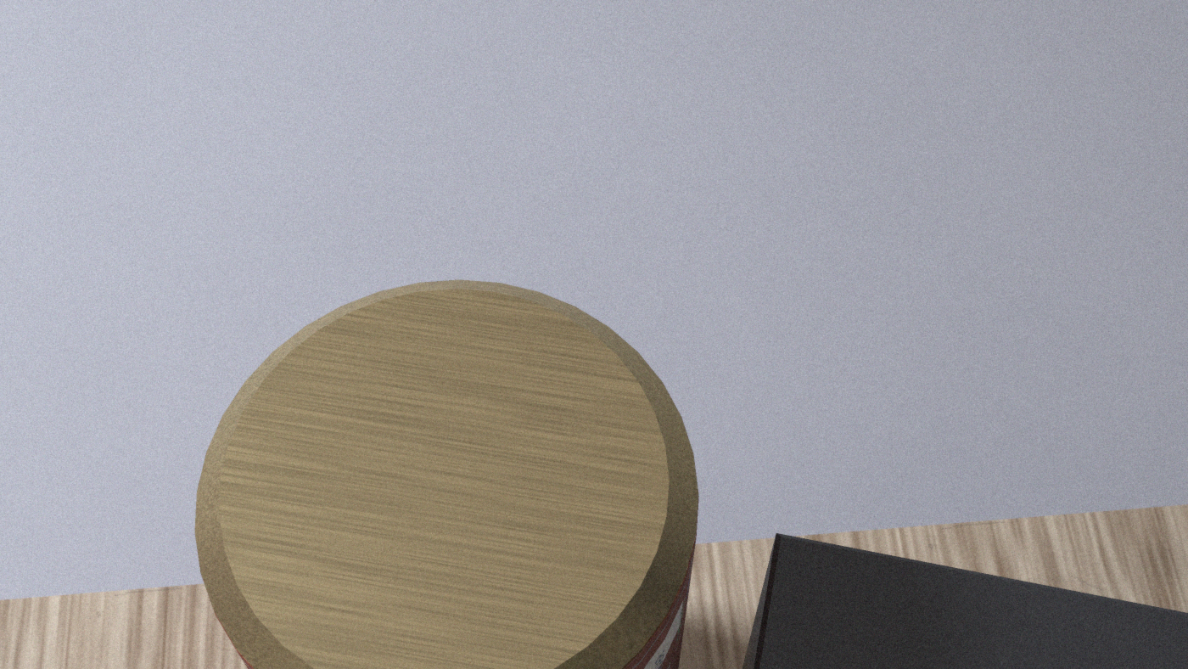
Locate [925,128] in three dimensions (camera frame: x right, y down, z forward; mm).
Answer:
(82, -51, 380)

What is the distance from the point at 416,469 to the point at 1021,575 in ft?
0.553

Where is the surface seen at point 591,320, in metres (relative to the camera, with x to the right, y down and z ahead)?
(0.000, -0.002, 0.214)

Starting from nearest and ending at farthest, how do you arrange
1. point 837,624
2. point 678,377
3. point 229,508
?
point 229,508, point 837,624, point 678,377

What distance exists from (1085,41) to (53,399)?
0.267 m

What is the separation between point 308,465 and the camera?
0.200 m

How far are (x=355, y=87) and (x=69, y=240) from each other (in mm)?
79

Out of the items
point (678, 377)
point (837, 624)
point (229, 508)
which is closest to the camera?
point (229, 508)

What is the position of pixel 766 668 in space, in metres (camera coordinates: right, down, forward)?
(0.024, 0.047, 0.216)

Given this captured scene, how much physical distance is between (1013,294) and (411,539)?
0.670ft

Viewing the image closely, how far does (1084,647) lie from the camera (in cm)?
21.7

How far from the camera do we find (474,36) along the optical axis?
0.396 meters

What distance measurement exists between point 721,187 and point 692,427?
0.214 ft

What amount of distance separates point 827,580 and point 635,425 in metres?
0.042

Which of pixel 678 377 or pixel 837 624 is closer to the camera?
pixel 837 624

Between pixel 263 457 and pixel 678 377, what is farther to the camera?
pixel 678 377

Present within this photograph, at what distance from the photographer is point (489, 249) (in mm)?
363

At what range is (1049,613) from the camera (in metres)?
0.220

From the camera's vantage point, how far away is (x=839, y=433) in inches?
13.32

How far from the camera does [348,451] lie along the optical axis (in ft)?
0.660

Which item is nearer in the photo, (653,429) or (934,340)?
(653,429)

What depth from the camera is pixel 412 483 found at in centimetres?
19.9

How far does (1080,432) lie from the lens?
0.338m
